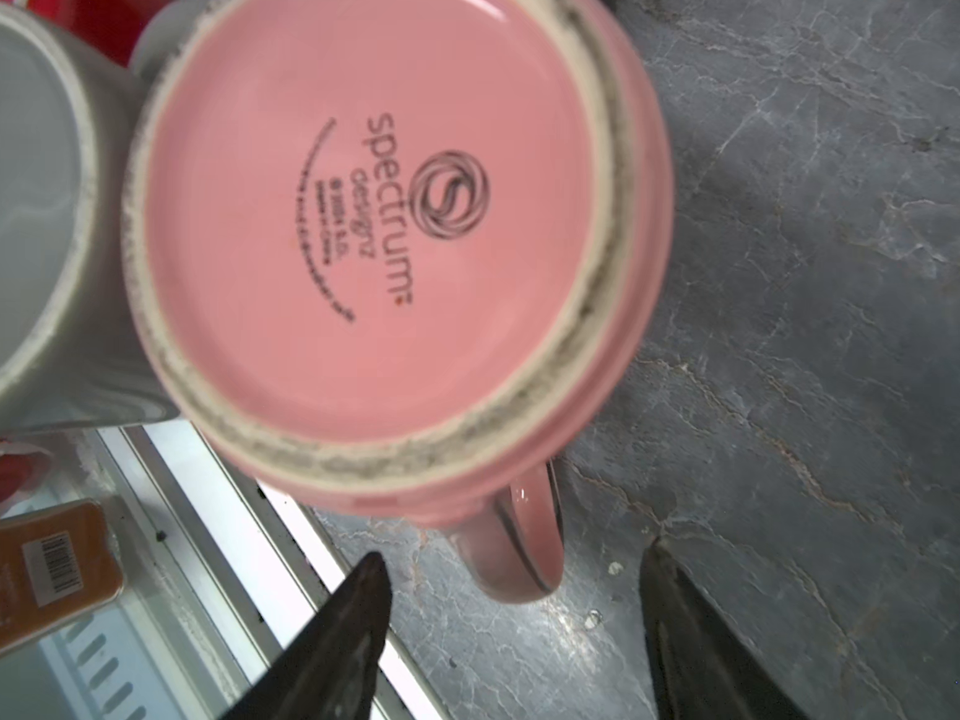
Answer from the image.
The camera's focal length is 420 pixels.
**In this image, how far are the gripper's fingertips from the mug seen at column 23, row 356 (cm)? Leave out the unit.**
9.5

